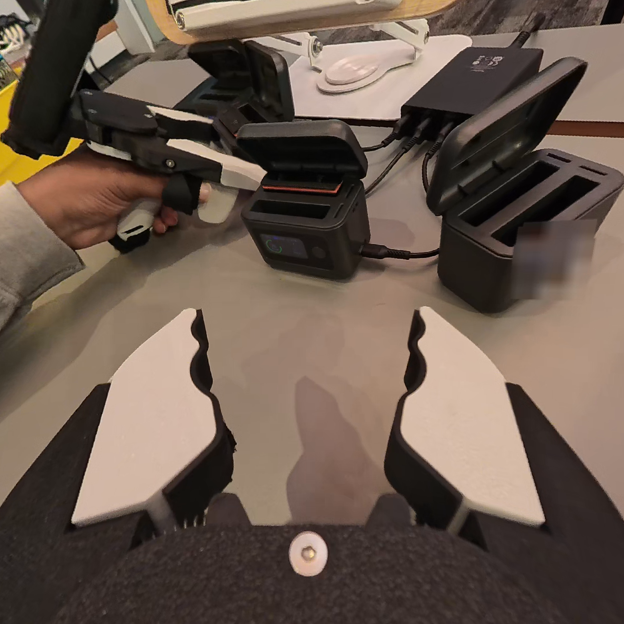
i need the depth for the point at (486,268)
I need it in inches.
6.3 inches
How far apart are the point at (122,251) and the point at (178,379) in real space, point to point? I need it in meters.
0.280 meters
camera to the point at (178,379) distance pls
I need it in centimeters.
8.7 centimeters
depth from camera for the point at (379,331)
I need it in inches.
7.8 inches
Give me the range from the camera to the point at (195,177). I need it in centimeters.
25.1 centimeters
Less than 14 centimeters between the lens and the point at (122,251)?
No
